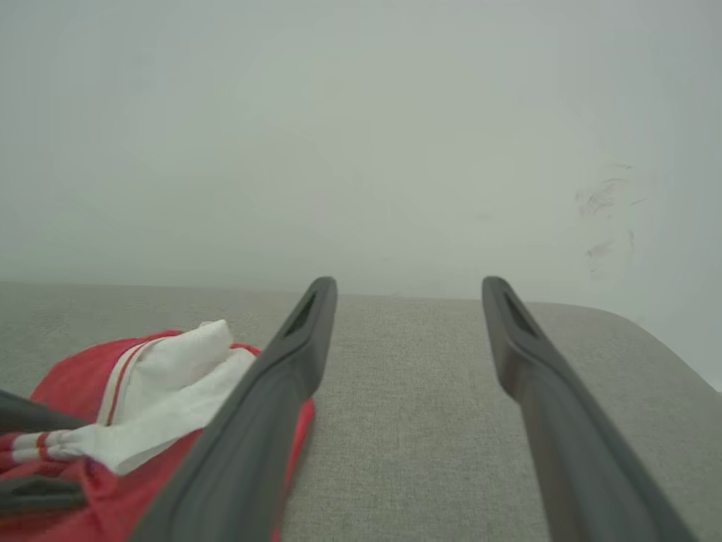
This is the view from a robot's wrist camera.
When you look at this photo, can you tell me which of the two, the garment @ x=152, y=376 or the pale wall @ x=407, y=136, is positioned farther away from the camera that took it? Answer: The pale wall
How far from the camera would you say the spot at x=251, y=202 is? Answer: 25 inches
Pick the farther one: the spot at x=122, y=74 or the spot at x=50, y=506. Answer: The spot at x=122, y=74
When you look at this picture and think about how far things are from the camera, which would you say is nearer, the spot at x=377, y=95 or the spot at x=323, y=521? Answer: The spot at x=323, y=521
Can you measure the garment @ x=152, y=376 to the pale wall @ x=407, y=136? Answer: 18 inches
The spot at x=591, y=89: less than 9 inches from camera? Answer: No
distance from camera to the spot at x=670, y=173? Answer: 21 inches
